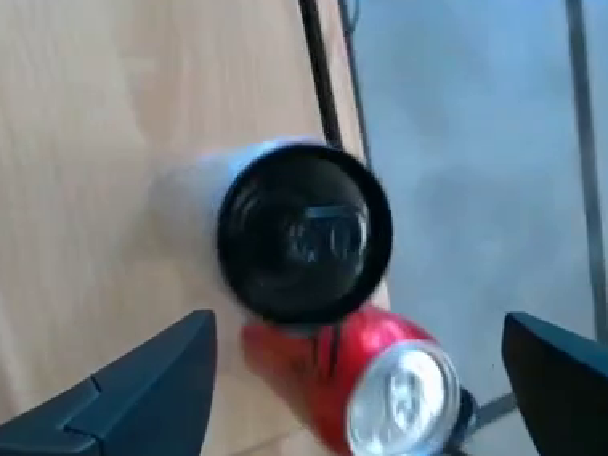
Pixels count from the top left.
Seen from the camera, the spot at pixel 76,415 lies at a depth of 0.06 m.
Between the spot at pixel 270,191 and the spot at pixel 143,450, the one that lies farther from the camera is the spot at pixel 270,191.
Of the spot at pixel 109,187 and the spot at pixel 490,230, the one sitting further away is the spot at pixel 490,230.
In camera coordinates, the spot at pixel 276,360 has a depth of 0.25 m.
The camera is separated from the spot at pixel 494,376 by 1.60 m.
